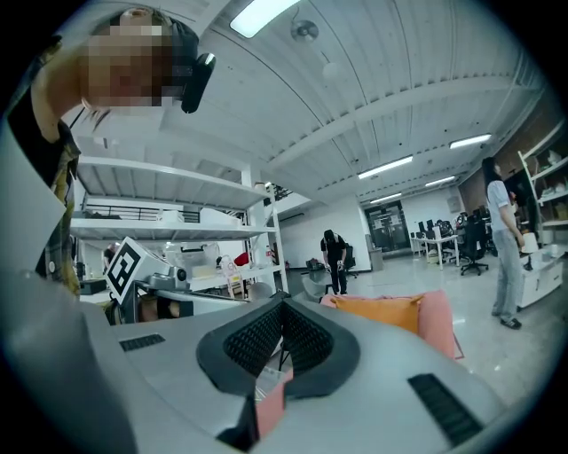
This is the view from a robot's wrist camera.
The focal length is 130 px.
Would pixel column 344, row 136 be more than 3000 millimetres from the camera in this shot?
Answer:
no
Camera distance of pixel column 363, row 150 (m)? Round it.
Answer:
2.25 metres
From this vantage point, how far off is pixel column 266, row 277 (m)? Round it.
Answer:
1.75 metres
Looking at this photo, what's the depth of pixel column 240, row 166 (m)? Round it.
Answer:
2.00 metres
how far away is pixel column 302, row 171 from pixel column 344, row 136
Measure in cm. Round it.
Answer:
122 centimetres
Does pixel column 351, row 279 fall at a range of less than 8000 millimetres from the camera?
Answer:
yes
